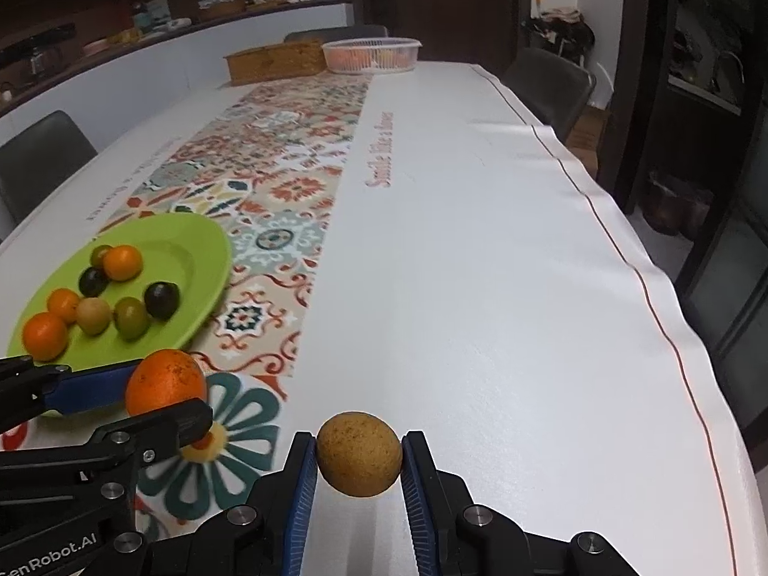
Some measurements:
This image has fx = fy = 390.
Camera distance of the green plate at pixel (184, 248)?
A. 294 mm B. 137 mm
A.
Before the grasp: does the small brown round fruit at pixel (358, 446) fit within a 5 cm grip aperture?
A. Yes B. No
A.
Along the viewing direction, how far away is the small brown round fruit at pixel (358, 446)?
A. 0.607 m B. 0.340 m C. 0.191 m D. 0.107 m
D.
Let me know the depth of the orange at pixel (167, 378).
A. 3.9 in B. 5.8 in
B.
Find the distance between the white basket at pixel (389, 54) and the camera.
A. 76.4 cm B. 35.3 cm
A.
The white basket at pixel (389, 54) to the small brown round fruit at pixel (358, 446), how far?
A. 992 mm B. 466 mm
A.
